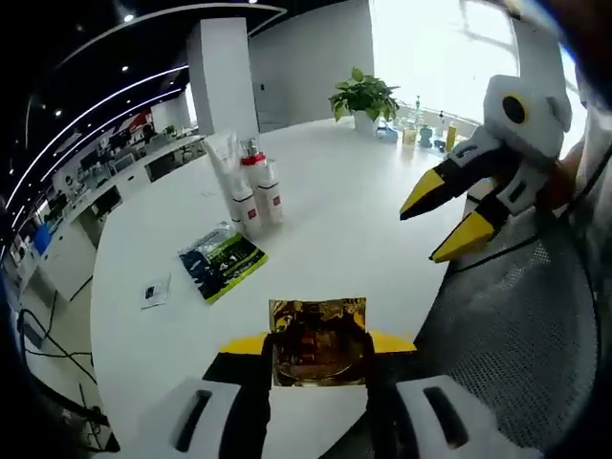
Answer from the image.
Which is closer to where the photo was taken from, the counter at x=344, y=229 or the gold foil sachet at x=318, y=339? the gold foil sachet
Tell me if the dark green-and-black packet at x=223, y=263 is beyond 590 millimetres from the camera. no
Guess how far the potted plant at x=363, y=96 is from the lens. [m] 0.814 metres
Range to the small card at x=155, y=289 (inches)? 10.4 inches
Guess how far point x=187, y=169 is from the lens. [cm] 76.5 centimetres
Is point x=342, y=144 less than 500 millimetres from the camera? no
